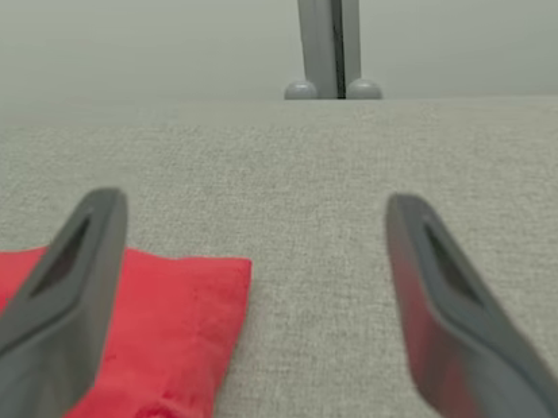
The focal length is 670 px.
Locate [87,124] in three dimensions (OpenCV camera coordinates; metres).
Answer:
(-0.131, -0.058, 0.439)

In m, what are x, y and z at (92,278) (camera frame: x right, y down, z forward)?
(-0.025, 0.009, 0.087)

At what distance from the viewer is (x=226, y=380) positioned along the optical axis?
0.791 ft

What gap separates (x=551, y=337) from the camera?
243mm

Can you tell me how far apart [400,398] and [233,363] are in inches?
2.45

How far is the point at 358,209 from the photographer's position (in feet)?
1.042

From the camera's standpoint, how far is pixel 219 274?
26.2cm

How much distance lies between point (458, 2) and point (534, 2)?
0.236 feet

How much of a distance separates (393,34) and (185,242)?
0.457m

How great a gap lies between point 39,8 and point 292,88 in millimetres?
306

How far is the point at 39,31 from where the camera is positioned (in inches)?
29.73

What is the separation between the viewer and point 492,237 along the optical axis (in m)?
0.292

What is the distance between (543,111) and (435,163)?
10.1 centimetres

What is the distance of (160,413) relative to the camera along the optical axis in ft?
0.647

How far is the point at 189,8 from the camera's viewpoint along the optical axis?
70.6 centimetres

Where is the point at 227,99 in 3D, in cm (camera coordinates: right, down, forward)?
(-6.2, -13.0, 76.4)

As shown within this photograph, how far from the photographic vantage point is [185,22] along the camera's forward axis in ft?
2.350
